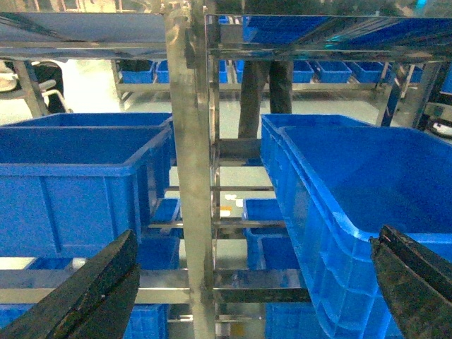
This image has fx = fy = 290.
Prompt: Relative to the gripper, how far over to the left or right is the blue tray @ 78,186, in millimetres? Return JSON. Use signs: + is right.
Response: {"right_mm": -248}

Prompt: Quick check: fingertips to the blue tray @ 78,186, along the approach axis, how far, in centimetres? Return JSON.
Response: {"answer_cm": 30.2}

